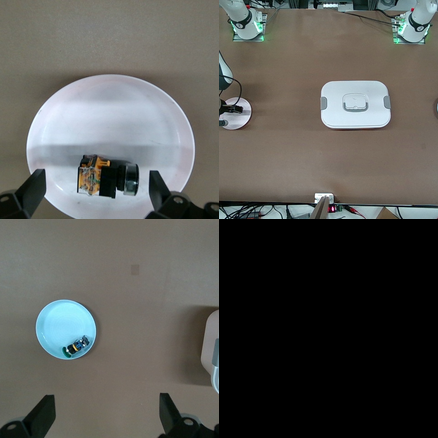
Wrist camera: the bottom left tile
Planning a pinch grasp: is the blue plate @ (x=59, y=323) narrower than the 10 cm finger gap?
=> No.
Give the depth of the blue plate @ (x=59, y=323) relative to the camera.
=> Roughly 54.8 cm.
